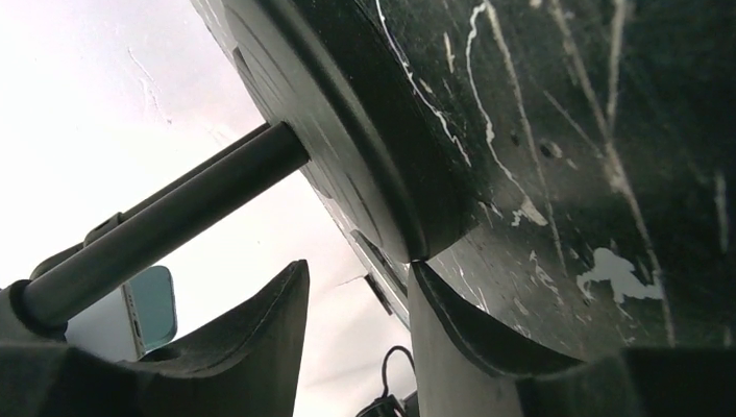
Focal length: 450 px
pixel <387, 37> or pixel <101, 140> farther away	Pixel <101, 140>
pixel <731, 158> compared to pixel <205, 216>, nearer	Pixel <731, 158>
relative depth pixel <113, 270> wrt pixel <217, 340>	2.4 inches
pixel <232, 217> distance from viewpoint	29.3 inches
